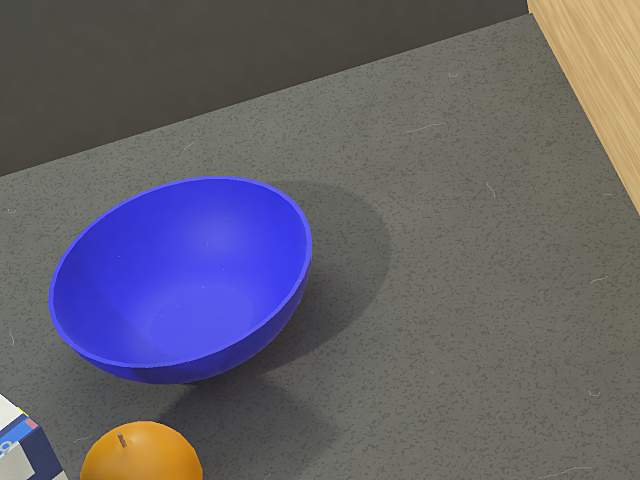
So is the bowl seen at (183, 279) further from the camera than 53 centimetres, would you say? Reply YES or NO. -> YES.
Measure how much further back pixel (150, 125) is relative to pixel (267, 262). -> Estimated 29.7 centimetres.
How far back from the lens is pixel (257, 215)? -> It's roughly 112.3 centimetres from the lens.
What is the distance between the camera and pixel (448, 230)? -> Maybe 112.0 centimetres.
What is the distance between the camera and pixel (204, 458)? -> Maybe 102.5 centimetres.
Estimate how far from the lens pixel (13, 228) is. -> Somewhere near 122.5 centimetres.
